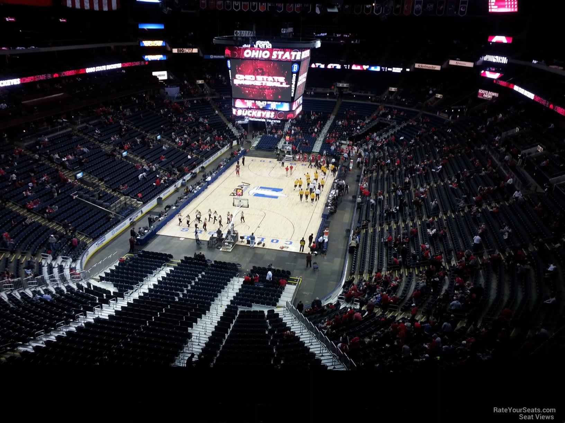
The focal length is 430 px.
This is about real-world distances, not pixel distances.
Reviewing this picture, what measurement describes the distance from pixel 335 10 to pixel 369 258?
3275 centimetres

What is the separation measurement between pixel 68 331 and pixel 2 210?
13151 mm

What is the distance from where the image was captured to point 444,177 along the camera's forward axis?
98.3 feet

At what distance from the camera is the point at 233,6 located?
48.0 metres

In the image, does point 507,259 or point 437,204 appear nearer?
point 507,259

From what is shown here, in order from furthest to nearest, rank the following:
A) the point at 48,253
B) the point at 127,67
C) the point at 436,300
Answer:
1. the point at 127,67
2. the point at 48,253
3. the point at 436,300

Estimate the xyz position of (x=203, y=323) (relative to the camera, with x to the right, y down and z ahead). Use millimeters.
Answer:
(-3075, 4367, 16844)

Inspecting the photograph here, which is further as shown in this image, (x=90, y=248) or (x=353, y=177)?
(x=353, y=177)

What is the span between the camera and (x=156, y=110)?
150ft

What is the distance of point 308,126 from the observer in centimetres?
5006

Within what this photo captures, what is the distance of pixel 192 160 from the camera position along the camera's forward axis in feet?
129

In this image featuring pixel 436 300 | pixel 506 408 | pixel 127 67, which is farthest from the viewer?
pixel 127 67

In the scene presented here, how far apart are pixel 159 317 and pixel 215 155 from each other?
27.9 m

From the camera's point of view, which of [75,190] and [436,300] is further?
[75,190]

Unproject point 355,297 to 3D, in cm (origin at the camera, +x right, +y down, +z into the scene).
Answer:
(306, 365, 1830)

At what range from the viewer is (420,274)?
63.7ft

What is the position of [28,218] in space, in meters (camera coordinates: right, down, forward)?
(-14.39, 0.40, 24.59)

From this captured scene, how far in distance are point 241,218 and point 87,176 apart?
11.8 meters

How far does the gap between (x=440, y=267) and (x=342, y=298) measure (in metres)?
4.53

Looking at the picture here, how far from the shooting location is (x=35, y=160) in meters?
29.8

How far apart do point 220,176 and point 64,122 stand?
1352 cm

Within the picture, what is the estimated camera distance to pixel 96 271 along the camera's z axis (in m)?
22.5

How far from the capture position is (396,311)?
16750 mm
